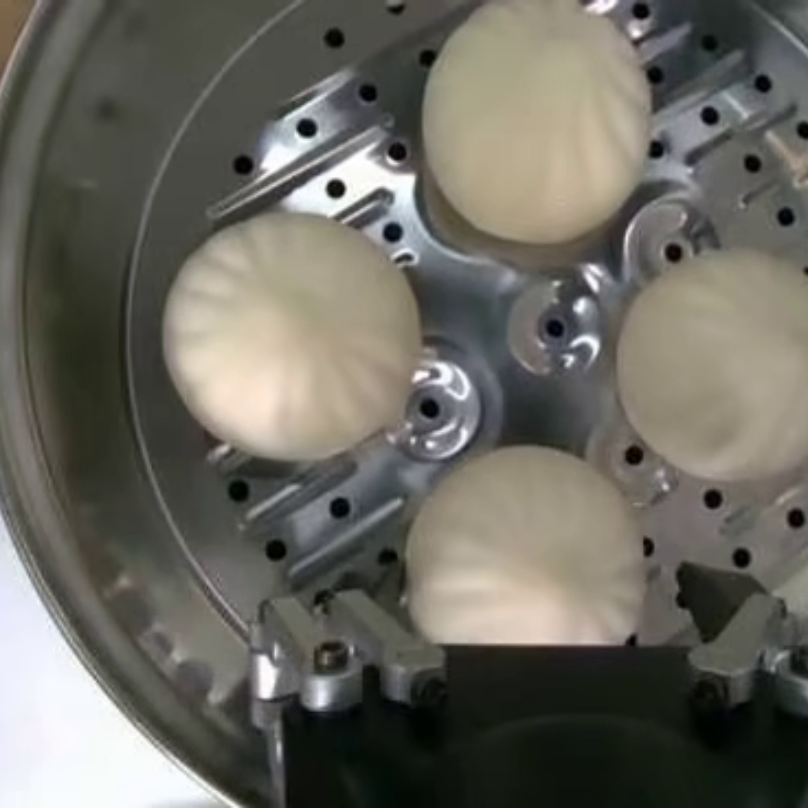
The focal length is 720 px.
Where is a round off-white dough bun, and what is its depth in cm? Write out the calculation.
Pixel: (290, 326)
Edges: (163, 337), (420, 337)
Size in the image = 420 - 163 = 257 px
Physical size ≈ 7.3 cm
Depth = focal length * physical size / size in the image = 720 * 7.3 / 257 = 20.5 cm
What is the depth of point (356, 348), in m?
0.201
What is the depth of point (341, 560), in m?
0.238
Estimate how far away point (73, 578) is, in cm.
16.3
